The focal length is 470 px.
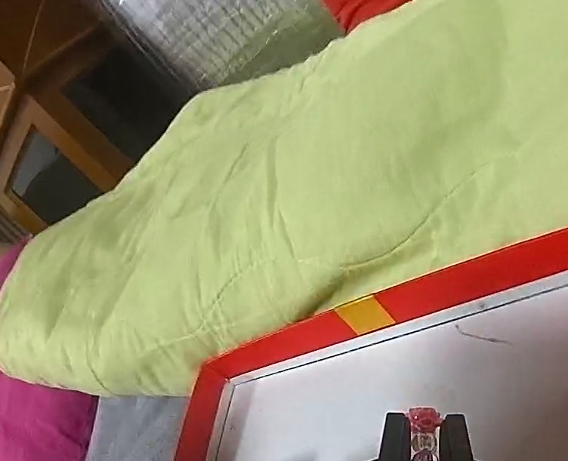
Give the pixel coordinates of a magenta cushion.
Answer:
[11,422]

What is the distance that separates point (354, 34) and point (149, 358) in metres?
0.387

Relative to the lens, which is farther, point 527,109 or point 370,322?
point 370,322

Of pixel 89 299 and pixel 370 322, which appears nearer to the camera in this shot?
pixel 370 322

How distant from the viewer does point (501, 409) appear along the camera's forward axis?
0.152m

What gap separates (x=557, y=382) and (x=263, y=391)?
18.4 centimetres

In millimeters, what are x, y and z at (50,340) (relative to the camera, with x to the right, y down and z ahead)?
(-224, 88, 386)

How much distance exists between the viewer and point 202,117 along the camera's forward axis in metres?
0.581

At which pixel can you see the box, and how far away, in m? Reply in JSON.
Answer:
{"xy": [412, 302], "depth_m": 0.207}

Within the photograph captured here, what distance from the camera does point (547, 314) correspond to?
162mm

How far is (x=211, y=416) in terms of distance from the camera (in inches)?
11.60

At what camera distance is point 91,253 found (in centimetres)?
44.8

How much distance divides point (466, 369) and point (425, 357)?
0.024m

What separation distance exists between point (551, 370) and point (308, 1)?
74.1 cm

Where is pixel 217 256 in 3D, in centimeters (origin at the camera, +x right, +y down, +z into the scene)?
(-4.1, 1.5, 28.2)

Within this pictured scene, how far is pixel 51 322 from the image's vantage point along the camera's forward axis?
39.7 cm

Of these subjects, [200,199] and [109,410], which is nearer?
[200,199]

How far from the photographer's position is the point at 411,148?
223 mm

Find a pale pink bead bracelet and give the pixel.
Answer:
[421, 457]

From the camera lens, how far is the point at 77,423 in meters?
0.496
